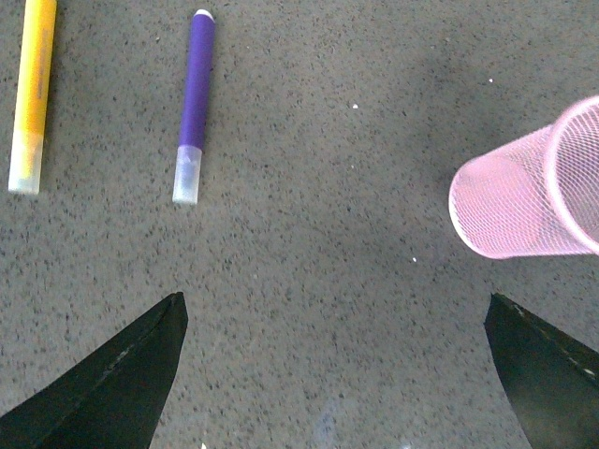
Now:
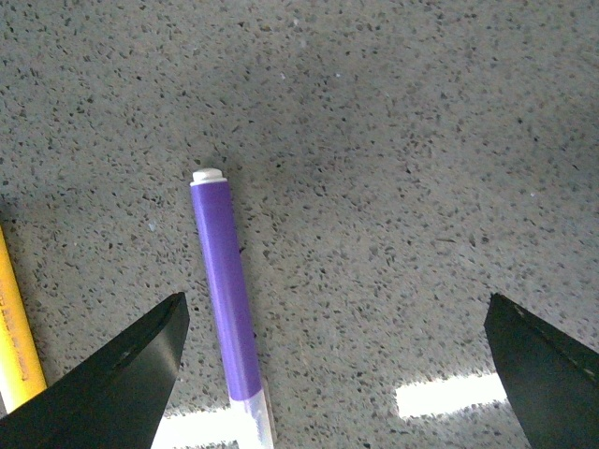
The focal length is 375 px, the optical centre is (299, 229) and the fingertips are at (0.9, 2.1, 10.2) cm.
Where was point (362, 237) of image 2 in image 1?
[285, 83]
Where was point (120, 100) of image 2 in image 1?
out of view
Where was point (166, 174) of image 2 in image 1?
[177, 14]
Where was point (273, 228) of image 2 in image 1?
[234, 63]
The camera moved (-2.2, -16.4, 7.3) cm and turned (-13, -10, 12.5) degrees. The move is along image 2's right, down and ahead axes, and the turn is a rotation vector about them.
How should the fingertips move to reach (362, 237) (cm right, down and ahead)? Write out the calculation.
In image 1: (285, 83)
Lens distortion: small
With the camera's turn undone = (285, 83) rotated by (13, 10, -12.5) degrees = (307, -26)
Parallax in y = -26 − 237 = -263 px
Pixels from centre = -26 − 229 = -255 px
Depth = (focal length × move down − pixels from centre × move ahead) / parallax = (375 × (-16.4) − (-255) × 7.3) / (-263) = (-6150 − (-1861.5)) / (-263) = -4288.5 / (-263) = 16.3 cm
Right of the camera = (x − centre x) × depth / focal length = (362 − 299) × 16.3 / 375 = 2.7 cm
Down from the camera = (y − centre y) × depth / focal length = (237 − 229) × 16.3 / 375 = 0.3 cm
From the fingertips = (right, down, depth) − fingertips = (2.7, 0.3, 16.3) − (0.9, 2.1, 10.2) = (1.8, -1.8, 6.1) cm
Between the fingers? no
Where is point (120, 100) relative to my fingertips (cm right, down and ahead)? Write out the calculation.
In image 1: out of view, so can't triangulate
Depth ≈ 15.8 cm
Right of the camera = (x − centre x) × depth / focal length = (120 − 299) × 15.8 / 375 = -7.5 cm
Down from the camera = (y − centre y) × depth / focal length = (100 − 229) × 15.8 / 375 = -5.4 cm
From the fingertips = (right, down, depth) − fingertips = (-7.5, -5.4, 15.8) − (0.9, 2.1, 10.2) = (-8.4, -7.5, 5.6) cm
Between the fingers? no
